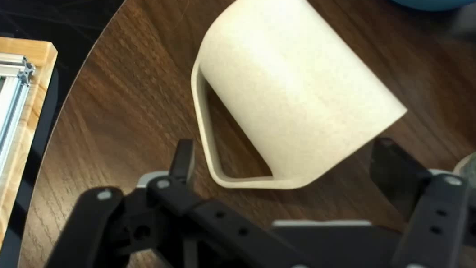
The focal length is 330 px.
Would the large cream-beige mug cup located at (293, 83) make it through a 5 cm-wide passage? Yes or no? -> No.
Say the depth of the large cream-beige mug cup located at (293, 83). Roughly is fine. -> 16 cm.
